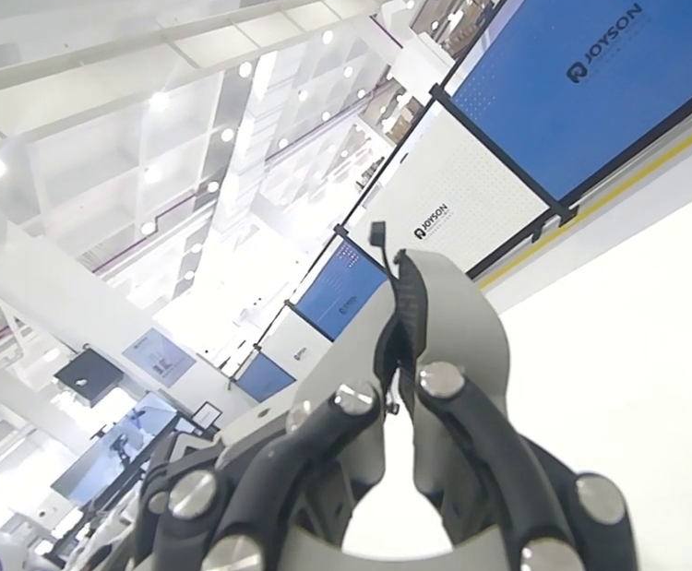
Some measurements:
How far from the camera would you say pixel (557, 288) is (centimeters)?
47.8

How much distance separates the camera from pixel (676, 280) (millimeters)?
305

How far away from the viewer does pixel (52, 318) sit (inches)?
227.4

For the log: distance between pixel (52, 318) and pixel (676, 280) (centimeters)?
670.8

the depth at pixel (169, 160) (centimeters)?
821.1

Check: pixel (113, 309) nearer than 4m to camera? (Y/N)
N

